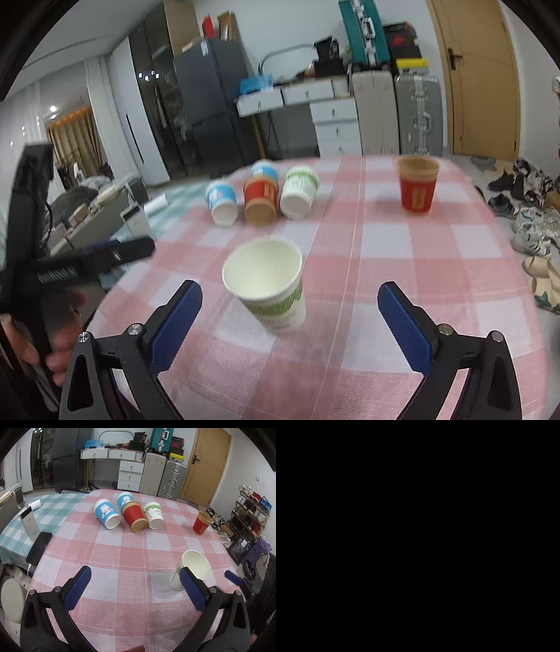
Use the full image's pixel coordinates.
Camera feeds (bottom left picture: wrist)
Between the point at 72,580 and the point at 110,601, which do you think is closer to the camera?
the point at 72,580

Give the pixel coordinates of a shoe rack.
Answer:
[248, 512]

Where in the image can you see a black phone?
(39,547)

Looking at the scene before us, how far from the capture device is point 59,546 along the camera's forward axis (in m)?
0.24

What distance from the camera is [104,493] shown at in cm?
53.0

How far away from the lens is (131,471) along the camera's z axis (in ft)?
4.53

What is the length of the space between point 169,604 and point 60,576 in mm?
256

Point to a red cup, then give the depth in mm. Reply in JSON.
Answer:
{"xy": [202, 525], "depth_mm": 363}

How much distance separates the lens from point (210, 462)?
1441mm

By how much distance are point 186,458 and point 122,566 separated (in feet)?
7.54

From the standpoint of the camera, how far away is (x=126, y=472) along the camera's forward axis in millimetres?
1383

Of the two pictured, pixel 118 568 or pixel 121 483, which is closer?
pixel 118 568

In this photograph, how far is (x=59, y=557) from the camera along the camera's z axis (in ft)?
0.73

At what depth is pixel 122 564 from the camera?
0.25m

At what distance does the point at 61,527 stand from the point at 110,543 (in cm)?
18.6

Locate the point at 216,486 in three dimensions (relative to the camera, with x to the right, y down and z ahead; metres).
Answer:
(1.982, -1.221, 1.819)

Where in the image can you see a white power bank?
(29, 523)

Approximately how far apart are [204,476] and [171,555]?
2442 mm

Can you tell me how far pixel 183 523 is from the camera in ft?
1.46

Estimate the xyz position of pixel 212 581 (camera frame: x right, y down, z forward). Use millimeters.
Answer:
(241, 141, 241)

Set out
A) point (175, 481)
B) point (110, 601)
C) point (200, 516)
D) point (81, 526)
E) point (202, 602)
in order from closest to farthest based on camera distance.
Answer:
point (202, 602) → point (110, 601) → point (81, 526) → point (200, 516) → point (175, 481)
